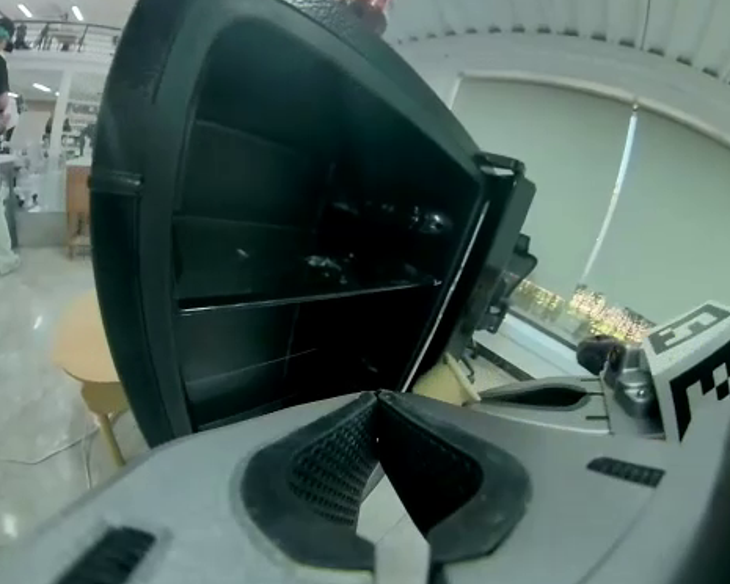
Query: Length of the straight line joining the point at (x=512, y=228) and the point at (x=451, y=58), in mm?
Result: Around 2722 millimetres.
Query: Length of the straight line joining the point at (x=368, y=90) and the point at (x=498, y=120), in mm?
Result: Around 2475 millimetres.
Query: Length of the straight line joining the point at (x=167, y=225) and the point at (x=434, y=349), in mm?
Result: Around 355 millimetres.
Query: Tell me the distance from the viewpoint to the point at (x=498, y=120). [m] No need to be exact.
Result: That's 1.69 metres.
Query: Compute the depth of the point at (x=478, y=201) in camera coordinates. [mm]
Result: Depth: 285 millimetres.
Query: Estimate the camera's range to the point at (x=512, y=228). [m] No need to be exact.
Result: About 0.29 metres.
